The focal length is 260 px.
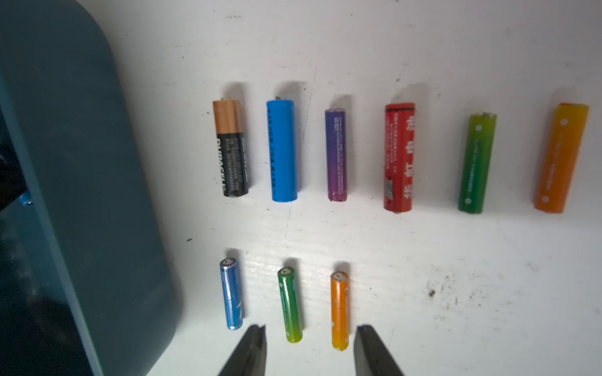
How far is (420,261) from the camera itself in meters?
0.141

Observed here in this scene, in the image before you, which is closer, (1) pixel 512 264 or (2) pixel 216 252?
(1) pixel 512 264

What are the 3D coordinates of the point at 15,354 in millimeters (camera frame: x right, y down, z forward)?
(-217, 118, 200)

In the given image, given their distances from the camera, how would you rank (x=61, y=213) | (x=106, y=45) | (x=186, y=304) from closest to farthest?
1. (x=61, y=213)
2. (x=106, y=45)
3. (x=186, y=304)

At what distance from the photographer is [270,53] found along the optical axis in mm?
135

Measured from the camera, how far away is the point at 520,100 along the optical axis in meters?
0.116

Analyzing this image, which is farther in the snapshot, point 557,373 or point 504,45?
point 557,373

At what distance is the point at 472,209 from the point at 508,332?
7.1 centimetres

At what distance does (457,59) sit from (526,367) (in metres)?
0.155

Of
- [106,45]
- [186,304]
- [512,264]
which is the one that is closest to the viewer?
[512,264]

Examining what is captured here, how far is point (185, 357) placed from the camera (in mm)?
196

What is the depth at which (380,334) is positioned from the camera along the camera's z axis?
6.11 inches

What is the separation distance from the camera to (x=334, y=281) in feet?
0.483

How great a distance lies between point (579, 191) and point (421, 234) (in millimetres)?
69

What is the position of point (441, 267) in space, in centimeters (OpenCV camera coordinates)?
(7.5, 4.0, 13.9)

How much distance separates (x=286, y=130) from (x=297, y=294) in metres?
0.093

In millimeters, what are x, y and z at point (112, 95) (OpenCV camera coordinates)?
(-106, -48, 149)

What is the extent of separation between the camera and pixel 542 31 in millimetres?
109

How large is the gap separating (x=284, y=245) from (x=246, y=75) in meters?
0.091

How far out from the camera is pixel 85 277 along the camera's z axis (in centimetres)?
11.5

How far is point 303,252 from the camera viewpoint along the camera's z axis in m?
0.155

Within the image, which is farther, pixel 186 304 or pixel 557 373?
pixel 186 304

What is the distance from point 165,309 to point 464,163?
0.626ft
